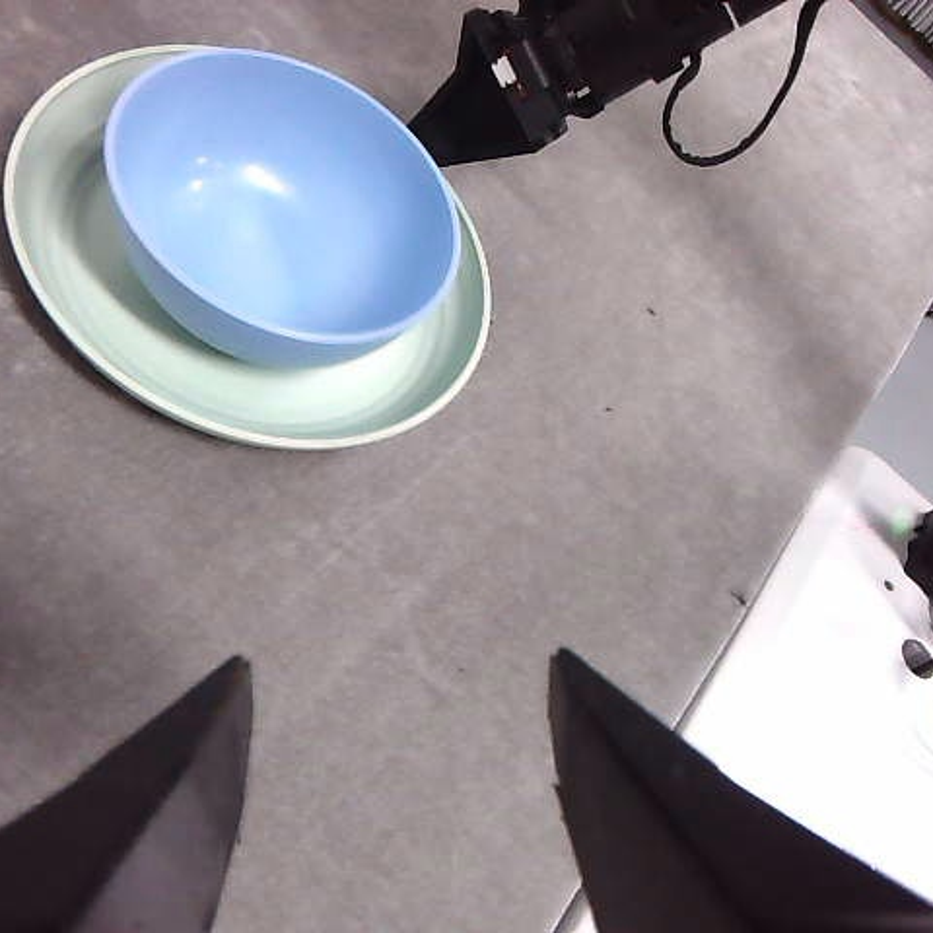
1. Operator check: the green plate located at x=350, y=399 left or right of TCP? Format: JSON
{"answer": "left"}
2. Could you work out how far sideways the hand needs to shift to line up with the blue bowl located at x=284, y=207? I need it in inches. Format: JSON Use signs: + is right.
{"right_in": -2.1}
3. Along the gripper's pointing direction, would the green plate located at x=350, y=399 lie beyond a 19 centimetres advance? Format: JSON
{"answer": true}
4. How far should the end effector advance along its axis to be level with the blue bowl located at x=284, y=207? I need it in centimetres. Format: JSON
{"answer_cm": 30.7}
